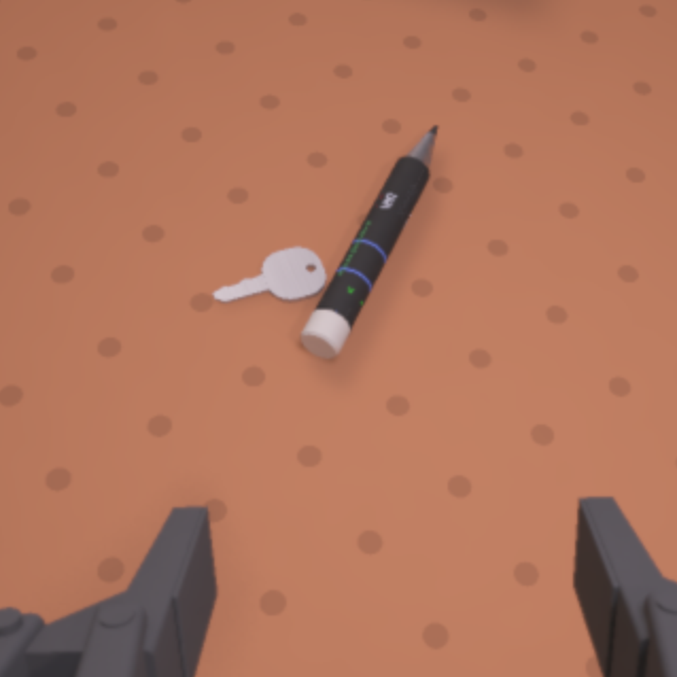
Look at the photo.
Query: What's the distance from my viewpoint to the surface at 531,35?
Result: Its depth is about 457 mm.
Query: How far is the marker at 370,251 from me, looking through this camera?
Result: 365 mm.
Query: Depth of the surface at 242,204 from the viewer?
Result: The surface at 242,204 sits about 394 mm away.
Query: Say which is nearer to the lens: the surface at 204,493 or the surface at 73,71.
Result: The surface at 204,493 sits closer.
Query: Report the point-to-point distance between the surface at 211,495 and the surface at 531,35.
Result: Best guess: 275 mm.
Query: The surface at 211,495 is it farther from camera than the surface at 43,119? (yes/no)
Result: No.
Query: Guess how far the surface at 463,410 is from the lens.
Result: Close to 347 mm.
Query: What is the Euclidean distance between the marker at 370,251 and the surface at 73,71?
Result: About 166 mm, straight-line.
